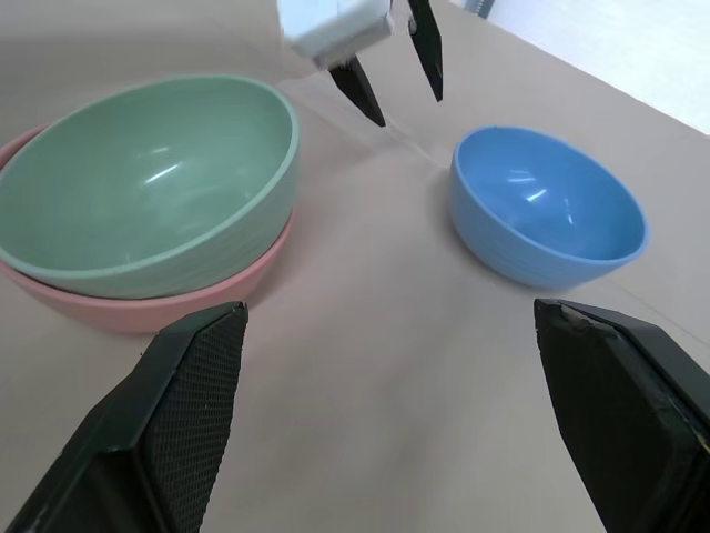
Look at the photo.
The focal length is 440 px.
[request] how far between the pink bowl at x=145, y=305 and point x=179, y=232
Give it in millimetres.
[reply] About 103 mm.
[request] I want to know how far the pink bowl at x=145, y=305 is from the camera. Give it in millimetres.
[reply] About 165 mm.
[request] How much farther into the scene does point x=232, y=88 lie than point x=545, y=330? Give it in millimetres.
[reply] About 139 mm.
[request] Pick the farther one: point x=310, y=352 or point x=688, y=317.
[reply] Point x=688, y=317.
